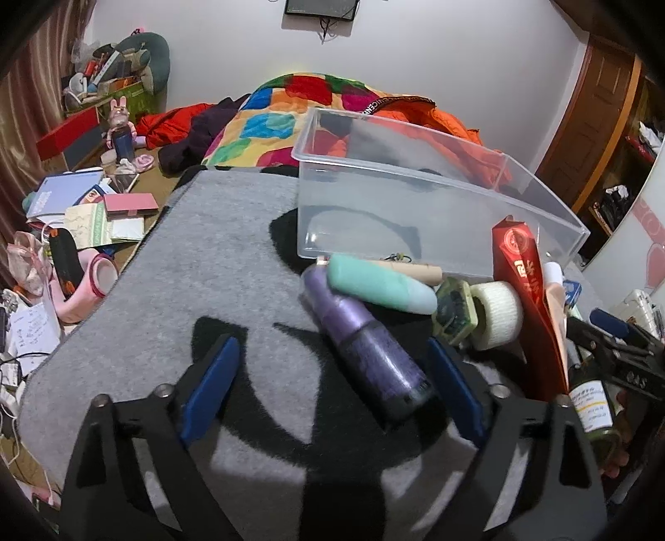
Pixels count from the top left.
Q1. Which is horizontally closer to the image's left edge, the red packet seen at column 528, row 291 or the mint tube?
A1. the mint tube

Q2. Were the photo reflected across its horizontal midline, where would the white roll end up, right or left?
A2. right

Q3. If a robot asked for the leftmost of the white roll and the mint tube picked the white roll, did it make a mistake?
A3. yes

